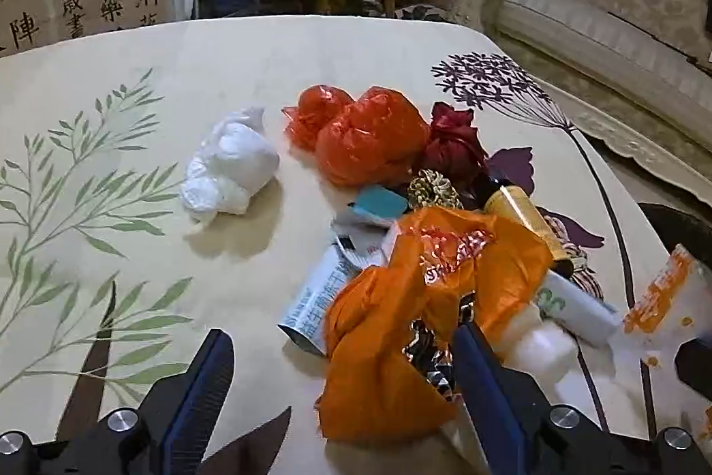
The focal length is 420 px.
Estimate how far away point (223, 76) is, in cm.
29.0
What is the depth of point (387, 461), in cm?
12.5
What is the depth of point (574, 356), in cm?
12.8
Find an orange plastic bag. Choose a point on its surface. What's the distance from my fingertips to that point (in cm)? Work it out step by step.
Where the fingertips would meet: pixel (340, 340), depth ≈ 13.1 cm
Orange plastic bag: pixel (376, 141), depth ≈ 18.9 cm
Forward = object depth - fingertip depth = 18.9 - 13.1 = 5.8 cm
Right of the fingertips ≈ 1.6 cm
Down from the fingertips ≈ -7.6 cm
Straight-line distance = √(forward² + right² + down²) = √(5.8² + 1.6² + (-7.6)²) = 9.7 cm
